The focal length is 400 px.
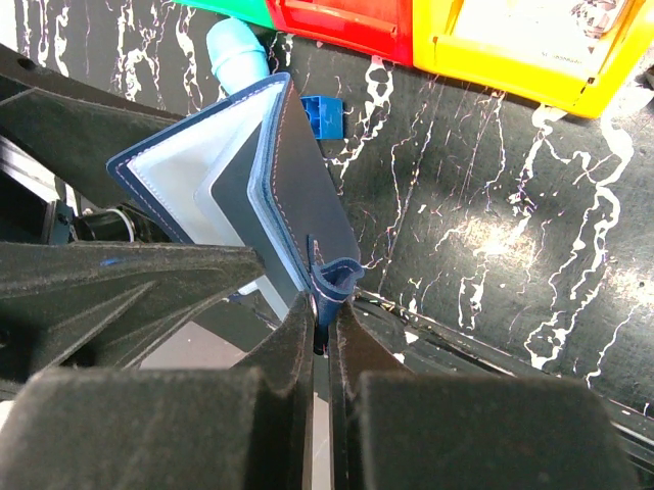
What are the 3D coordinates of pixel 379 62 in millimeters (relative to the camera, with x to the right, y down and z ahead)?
(41, -148, 316)

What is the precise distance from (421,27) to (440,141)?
0.292 feet

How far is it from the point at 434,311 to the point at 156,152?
265 millimetres

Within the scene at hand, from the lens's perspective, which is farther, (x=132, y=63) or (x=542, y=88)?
(x=132, y=63)

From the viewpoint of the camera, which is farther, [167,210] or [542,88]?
[542,88]

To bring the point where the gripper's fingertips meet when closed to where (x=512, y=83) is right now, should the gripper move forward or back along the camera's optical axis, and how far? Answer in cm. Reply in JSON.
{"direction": "forward", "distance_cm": 9.6}

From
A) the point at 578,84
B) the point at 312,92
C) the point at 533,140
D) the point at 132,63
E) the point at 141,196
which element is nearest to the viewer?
the point at 141,196

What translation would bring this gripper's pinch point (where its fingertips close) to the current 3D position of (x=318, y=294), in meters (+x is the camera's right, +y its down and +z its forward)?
(-0.001, -0.006, -0.023)

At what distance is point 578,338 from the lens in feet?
0.960

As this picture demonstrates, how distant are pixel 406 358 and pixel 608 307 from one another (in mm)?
166

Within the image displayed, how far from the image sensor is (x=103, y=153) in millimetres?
165

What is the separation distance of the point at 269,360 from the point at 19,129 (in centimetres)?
14.0

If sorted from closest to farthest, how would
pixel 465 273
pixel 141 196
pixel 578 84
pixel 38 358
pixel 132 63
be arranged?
1. pixel 38 358
2. pixel 141 196
3. pixel 578 84
4. pixel 465 273
5. pixel 132 63

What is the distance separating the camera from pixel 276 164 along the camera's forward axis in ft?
0.421

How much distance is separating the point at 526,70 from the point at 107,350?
258mm

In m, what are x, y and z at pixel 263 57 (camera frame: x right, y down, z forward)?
(-0.055, -0.164, 0.341)

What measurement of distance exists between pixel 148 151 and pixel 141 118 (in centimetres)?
2.1

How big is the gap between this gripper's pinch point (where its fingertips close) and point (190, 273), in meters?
0.049

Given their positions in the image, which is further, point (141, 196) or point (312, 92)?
point (312, 92)

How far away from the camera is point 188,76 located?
413 millimetres

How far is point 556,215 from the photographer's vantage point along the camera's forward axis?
28.1cm

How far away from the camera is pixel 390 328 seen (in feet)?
1.215

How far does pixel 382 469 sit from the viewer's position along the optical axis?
0.030 metres

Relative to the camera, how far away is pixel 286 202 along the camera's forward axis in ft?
0.426

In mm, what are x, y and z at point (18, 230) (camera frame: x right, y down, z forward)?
(-121, -7, 156)

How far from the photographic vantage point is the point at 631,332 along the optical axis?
0.276m

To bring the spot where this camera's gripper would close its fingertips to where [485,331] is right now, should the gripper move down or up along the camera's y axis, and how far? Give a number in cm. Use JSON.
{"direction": "down", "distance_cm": 4.7}
